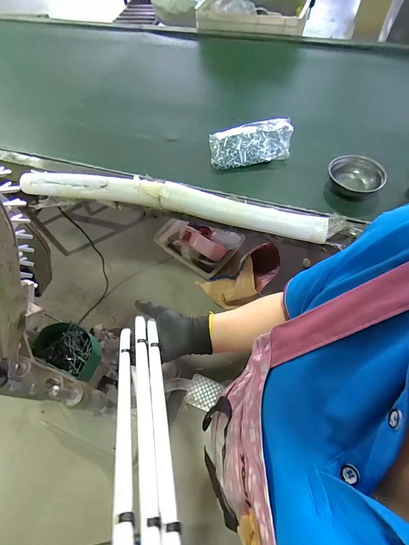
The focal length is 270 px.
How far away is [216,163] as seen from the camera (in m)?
0.908

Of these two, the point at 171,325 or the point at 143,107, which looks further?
the point at 143,107

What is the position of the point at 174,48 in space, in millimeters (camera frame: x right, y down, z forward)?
(-156, -1176, 1433)

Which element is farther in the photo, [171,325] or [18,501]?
[18,501]

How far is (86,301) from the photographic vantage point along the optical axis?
1815mm

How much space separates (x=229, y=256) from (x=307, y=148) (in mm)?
862

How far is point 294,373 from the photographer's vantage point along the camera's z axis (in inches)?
8.99

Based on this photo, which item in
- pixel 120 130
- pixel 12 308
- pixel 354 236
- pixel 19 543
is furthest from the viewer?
pixel 19 543

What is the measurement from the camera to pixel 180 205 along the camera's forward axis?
837 mm

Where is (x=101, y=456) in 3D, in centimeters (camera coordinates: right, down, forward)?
(-46.4, 83.1, 123.1)

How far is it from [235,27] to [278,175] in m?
1.246

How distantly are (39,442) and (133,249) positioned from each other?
1185 millimetres

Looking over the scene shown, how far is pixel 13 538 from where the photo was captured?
120.7 centimetres

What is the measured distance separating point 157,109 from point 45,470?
1.763 meters

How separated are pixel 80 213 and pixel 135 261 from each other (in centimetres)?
66.5

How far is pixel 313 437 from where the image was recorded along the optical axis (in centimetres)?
20.0

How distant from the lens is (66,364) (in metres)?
0.627

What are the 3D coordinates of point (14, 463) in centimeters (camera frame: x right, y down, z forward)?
(-93.5, 94.0, 134.2)

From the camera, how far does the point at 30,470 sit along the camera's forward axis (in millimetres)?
1340

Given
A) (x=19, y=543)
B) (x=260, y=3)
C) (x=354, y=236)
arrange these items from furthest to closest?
(x=260, y=3), (x=19, y=543), (x=354, y=236)

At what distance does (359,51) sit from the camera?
1105 millimetres

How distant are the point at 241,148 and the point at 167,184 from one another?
0.905 feet
